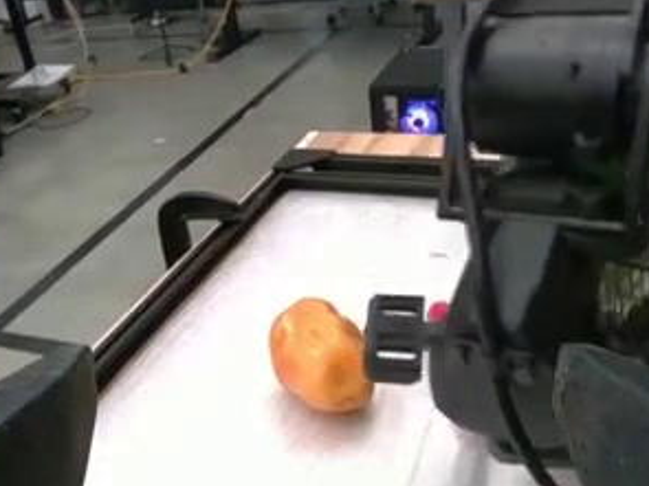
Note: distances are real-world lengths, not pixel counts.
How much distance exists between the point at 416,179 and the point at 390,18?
4.162 m

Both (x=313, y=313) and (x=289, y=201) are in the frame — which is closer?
(x=313, y=313)

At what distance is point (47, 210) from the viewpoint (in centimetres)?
273.1

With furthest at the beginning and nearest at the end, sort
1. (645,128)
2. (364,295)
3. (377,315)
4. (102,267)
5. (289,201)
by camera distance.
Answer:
(102,267) > (289,201) > (364,295) > (377,315) > (645,128)

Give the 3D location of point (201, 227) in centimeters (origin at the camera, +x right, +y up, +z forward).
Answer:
(-13.3, 1.6, 75.2)

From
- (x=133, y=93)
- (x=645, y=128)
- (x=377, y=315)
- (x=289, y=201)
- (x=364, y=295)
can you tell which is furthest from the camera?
(x=133, y=93)

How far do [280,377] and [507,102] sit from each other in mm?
288

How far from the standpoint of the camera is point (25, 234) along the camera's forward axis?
2573mm

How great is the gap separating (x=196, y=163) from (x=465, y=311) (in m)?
2.767

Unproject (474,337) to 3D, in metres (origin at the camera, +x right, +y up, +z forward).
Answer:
(0.058, -0.038, 0.287)

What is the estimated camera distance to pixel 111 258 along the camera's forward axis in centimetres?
233.6

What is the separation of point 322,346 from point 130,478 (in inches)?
6.13

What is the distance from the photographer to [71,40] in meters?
4.927

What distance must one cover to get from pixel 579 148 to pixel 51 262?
2.313 m

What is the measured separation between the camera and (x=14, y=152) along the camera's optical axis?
3327 mm

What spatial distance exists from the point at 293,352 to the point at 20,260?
216.1 centimetres

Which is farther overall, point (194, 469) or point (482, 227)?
point (194, 469)

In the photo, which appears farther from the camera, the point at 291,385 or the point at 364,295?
the point at 364,295

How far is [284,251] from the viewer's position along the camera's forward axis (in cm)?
70.7

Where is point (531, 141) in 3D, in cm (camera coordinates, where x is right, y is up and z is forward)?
(7.9, 3.9, 28.4)

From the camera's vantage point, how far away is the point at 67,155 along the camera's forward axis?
10.553 feet

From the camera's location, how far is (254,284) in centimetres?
65.9

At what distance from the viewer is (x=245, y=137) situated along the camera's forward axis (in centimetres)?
315.9
